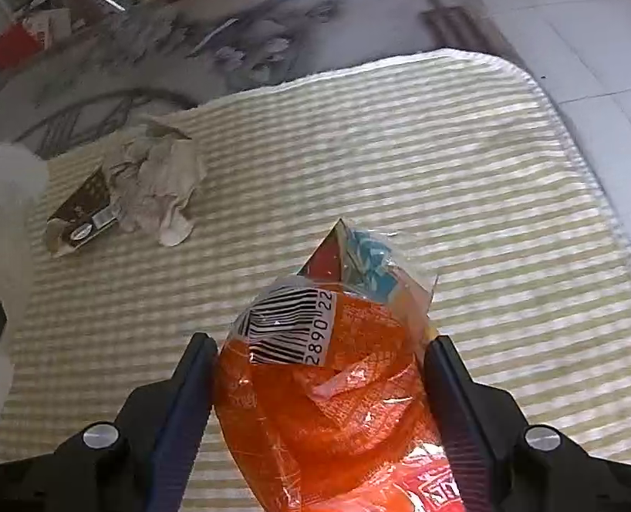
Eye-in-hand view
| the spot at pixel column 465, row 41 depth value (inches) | 14 |
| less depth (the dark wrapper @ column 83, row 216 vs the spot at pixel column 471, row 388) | spot at pixel column 471, row 388 |
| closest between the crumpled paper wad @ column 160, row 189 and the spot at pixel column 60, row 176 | crumpled paper wad @ column 160, row 189 |
